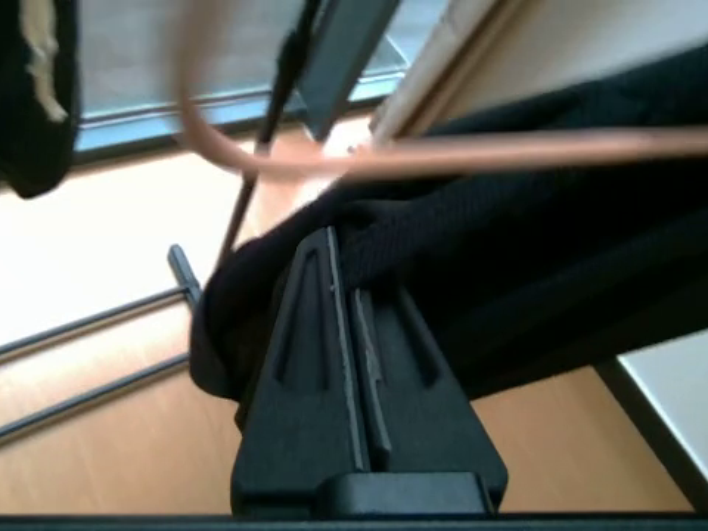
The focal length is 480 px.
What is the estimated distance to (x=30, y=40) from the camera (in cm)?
30.6

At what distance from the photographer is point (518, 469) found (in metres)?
1.26

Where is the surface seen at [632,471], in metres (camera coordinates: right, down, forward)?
(0.752, 0.562, 1.383)

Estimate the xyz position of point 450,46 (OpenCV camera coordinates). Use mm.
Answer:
(240, -555, 1239)

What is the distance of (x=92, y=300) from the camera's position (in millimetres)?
1032

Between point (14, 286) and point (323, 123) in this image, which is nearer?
point (14, 286)

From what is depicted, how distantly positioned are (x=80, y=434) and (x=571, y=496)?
1186 mm

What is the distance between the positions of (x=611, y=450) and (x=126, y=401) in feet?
4.20

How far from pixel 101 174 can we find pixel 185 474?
77.7 centimetres

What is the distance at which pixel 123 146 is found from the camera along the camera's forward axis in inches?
47.62

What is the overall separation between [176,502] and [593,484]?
106.0 cm

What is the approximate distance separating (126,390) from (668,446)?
143.1 cm

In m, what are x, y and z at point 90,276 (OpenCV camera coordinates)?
(-0.614, 0.025, 1.054)

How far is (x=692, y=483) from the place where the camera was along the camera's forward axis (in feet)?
4.54

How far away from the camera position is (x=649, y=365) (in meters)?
1.40

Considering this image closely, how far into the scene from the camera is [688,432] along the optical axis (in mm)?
1369

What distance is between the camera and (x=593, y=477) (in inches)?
52.35

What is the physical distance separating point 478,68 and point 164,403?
116.3cm

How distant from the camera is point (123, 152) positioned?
122.8cm

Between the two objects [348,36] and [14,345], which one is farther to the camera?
[348,36]
